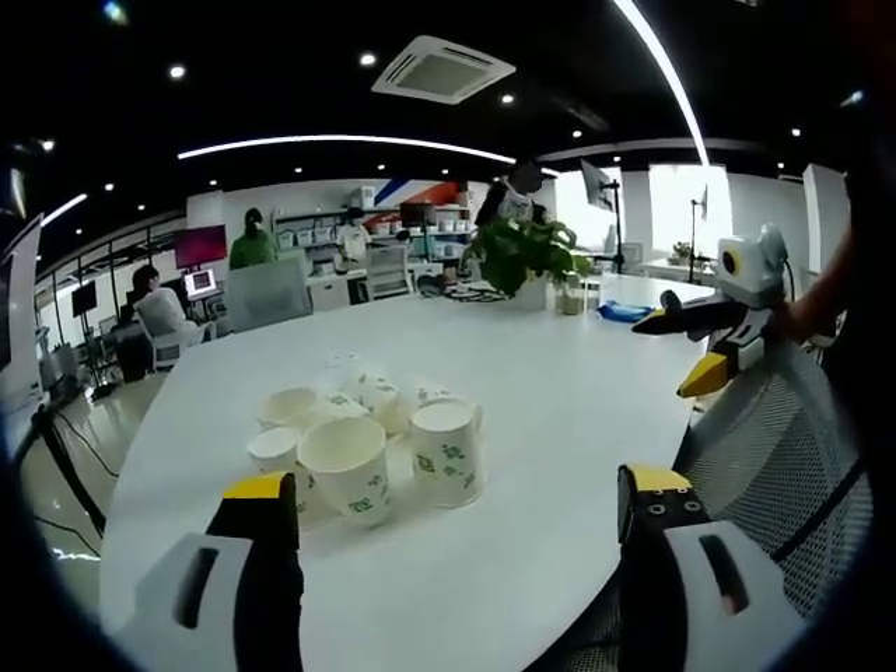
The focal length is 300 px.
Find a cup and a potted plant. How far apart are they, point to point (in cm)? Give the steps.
Cup: at (343, 451), depth ≈ 21.6 cm
Potted plant: at (521, 255), depth ≈ 80.4 cm
Difference across the image ≈ 42.4 cm
Depth difference = 80.4 - 21.6 = 58.8 cm
Total distance = √(difference across the image² + depth difference²) = √(42.4² + 58.8²) = 72.5 cm
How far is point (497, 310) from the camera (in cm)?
95.4
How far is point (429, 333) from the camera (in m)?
0.751
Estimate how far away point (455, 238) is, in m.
5.963
